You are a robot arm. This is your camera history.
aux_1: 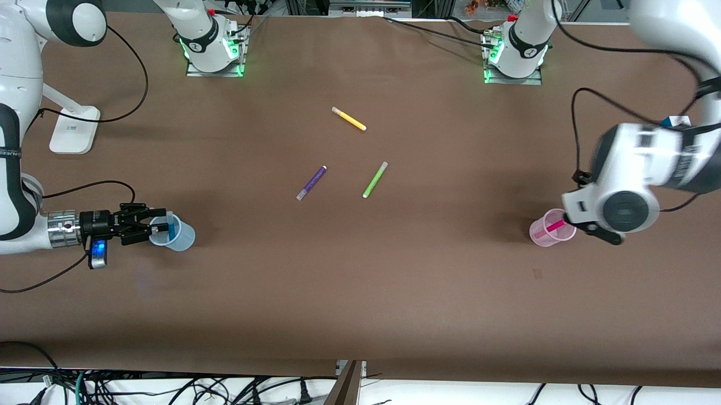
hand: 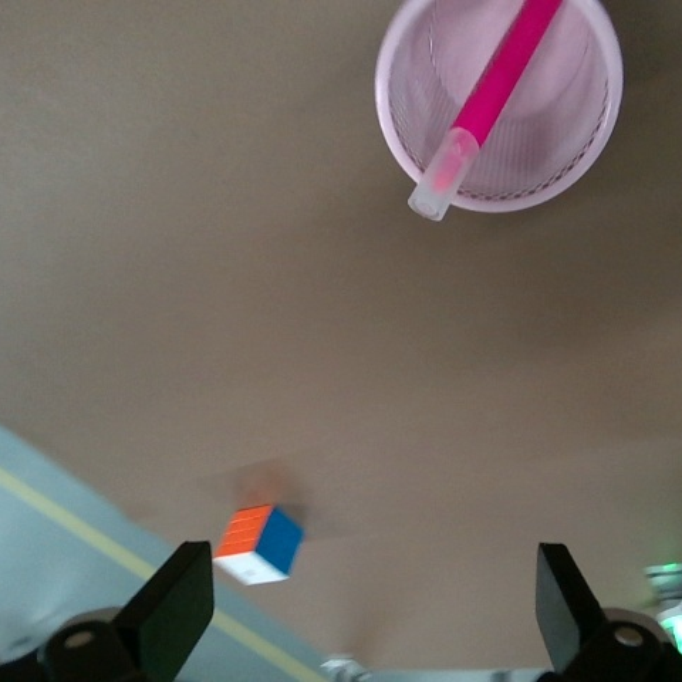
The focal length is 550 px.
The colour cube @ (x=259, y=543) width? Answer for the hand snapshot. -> ~8.8 centimeters
